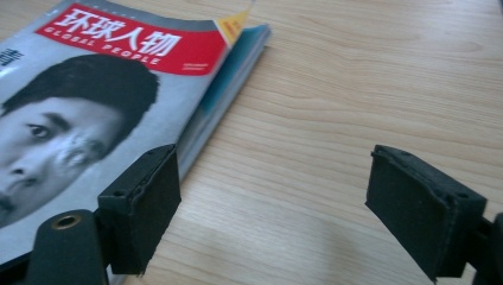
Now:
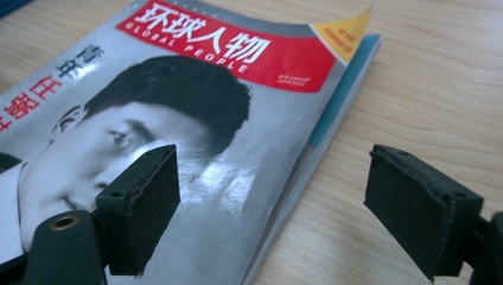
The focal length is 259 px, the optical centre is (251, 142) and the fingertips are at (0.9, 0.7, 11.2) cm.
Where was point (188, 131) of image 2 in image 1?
[102, 118]
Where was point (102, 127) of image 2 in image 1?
[20, 122]
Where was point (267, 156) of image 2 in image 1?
[168, 129]
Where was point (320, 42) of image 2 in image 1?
[219, 33]
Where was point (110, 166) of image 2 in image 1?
[28, 154]
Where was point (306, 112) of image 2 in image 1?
[200, 90]
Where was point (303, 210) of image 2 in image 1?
[199, 170]
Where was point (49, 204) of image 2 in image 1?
out of view
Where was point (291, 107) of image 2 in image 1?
[190, 88]
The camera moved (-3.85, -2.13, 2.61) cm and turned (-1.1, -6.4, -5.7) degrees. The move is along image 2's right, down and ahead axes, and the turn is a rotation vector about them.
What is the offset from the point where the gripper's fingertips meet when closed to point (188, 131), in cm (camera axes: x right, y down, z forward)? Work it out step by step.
Match in image 1: (102, 118)
Lens distortion: small
Without the rotation = (102, 118) rotated by (1.1, 6.4, 5.7) degrees = (141, 102)
Shift in x = 141 − 188 = -47 px
Pixels from centre = 141 − 251 = -110 px
Depth = (focal length × move right − pixels from centre × move ahead) / shift = (259 × (-3.85) − (-110) × 2.61) / (-47) = (-997.15 − (-287.1)) / (-47) = -710.05 / (-47) = 15.1 cm
Right of the camera = (x − centre x) × depth / focal length = (188 − 251) × 15.1 / 259 = -3.7 cm
Down from the camera = (y − centre y) × depth / focal length = (131 − 142) × 15.1 / 259 = -0.6 cm
From the fingertips = (right, down, depth) − fingertips = (-3.7, -0.6, 15.1) − (0.9, 0.7, 11.2) = (-4.6, -1.3, 3.9) cm
Between the fingers? no
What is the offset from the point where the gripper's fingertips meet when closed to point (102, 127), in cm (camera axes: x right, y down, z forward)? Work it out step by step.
Match in image 1: (20, 122)
Lens distortion: small
Without the rotation = (20, 122) rotated by (1.1, 6.4, 5.7) degrees = (70, 99)
Shift in x = 70 − 102 = -32 px
Pixels from centre = 70 − 251 = -181 px
Depth = (focal length × move right − pixels from centre × move ahead) / shift = (259 × (-3.85) − (-181) × 2.61) / (-32) = (-997.15 − (-472.41)) / (-32) = -524.74 / (-32) = 16.4 cm
Right of the camera = (x − centre x) × depth / focal length = (102 − 251) × 16.4 / 259 = -9.4 cm
Down from the camera = (y − centre y) × depth / focal length = (127 − 142) × 16.4 / 259 = -0.9 cm
From the fingertips = (right, down, depth) − fingertips = (-9.4, -0.9, 16.4) − (0.9, 0.7, 11.2) = (-10.3, -1.6, 5.2) cm
Between the fingers? no
